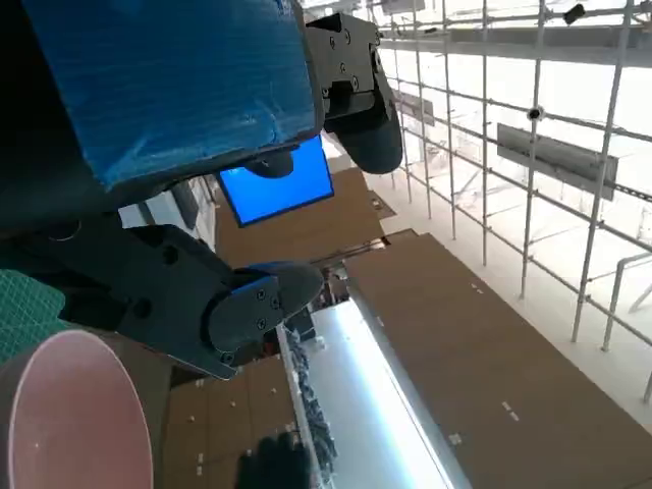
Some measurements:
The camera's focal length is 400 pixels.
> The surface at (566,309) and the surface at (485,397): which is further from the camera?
surface at (566,309)
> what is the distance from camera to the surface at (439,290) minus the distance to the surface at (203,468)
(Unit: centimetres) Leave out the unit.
108
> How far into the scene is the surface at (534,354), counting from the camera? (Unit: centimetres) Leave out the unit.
252
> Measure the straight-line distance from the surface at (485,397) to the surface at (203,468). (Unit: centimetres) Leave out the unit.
161
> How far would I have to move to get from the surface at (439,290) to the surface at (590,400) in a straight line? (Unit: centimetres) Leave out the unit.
122
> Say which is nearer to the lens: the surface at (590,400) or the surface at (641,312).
surface at (590,400)
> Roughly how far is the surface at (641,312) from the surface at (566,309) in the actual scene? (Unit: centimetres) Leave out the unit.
49
